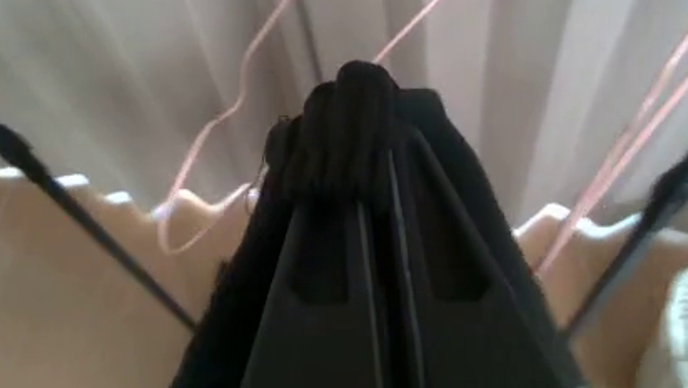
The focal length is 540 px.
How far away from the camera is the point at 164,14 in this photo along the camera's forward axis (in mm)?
892

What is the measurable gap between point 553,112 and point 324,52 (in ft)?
1.46

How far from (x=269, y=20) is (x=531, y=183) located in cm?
68.6

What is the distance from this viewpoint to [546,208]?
137.1 centimetres

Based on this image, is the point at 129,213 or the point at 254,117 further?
the point at 129,213

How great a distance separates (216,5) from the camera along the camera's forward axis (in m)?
0.88

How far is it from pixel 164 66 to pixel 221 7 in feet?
0.64

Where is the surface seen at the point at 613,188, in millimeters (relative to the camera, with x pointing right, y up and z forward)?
(593, 14, 1214)

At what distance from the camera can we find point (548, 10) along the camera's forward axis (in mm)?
815

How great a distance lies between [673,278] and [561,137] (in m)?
0.48

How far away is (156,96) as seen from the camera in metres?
1.08

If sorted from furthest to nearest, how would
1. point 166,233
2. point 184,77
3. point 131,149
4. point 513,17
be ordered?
point 166,233, point 131,149, point 184,77, point 513,17

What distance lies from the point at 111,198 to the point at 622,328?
1402 mm

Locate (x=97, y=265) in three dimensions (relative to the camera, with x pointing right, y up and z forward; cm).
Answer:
(-68.8, -19.8, 150.6)

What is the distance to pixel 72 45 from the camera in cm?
99.2

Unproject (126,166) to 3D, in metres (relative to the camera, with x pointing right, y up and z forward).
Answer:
(-0.550, 0.069, 1.349)

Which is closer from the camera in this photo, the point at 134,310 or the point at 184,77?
the point at 184,77

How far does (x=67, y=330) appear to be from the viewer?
141.6 centimetres

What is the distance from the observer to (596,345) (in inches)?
48.99

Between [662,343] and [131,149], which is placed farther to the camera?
[131,149]

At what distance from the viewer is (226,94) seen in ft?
3.46

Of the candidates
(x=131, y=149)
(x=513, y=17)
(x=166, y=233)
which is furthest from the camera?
(x=166, y=233)

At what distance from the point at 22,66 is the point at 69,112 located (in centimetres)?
14.5
